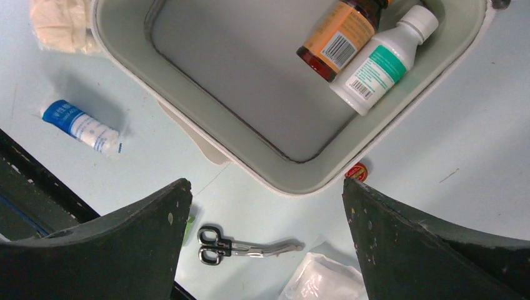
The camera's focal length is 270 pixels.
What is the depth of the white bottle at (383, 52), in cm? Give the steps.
Physical span ≈ 4.2 cm
Opposite edges: (371, 40), (404, 73)
Span in pixels = √((404 − 371)² + (73 − 40)²) = 47 px
Distance from the camera = focal length × physical span ÷ span in pixels = 270 × 4.2 ÷ 47 = 24.1 cm
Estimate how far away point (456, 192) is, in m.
0.312
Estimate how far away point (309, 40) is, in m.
0.246
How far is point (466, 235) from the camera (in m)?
0.068
